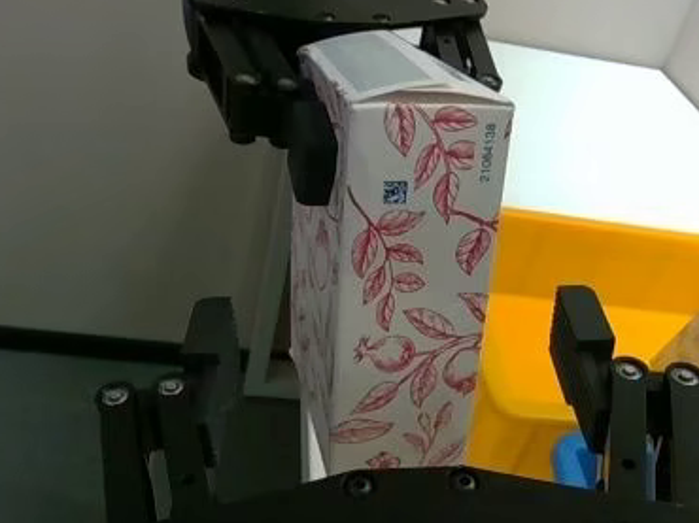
**I'd like the distance from the camera to pixel (367, 267). Use centimetres. Return JSON.**
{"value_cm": 15.6}

**the depth at pixel (186, 172) (centimetres)? Return JSON.**
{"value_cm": 103.6}

**How far off is pixel (186, 172) from pixel (325, 404) (centimetres)? Return JSON.**
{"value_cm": 90.2}

**How far do you reckon pixel (119, 153) is from pixel (280, 284) (centimetres)? Return JSON.**
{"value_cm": 29.8}

**Estimate how far from the lens pixel (325, 404) is. Use centimetres. Return JSON.**
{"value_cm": 17.6}

**Along the viewing direction, how far away is pixel (471, 231) (centimetres)? Return JSON.**
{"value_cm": 15.8}

**Say how far pixel (176, 19) is from pixel (471, 231). Use centimetres. Return JSON.**
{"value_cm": 82.4}

